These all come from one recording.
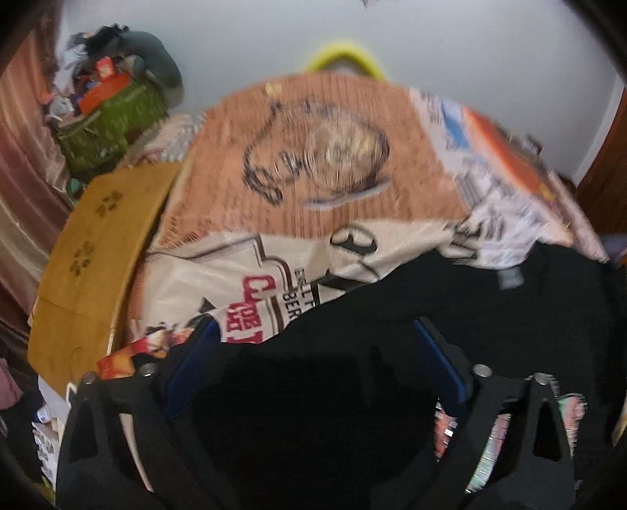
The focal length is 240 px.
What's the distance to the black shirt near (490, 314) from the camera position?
15.9 cm
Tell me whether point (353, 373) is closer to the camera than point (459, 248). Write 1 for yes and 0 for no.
1
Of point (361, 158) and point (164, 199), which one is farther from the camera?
Point (164, 199)
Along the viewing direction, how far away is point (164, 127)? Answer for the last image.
55.8 cm
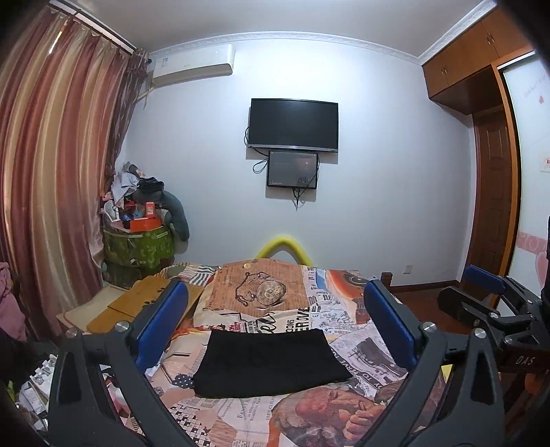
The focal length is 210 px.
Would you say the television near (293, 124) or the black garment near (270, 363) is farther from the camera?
The television
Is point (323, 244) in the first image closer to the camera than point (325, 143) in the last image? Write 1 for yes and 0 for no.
1
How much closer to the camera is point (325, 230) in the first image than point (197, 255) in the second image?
152.0 cm
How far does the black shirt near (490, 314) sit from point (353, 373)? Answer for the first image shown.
12.6 cm
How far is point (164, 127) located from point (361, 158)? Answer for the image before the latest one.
63.1 cm
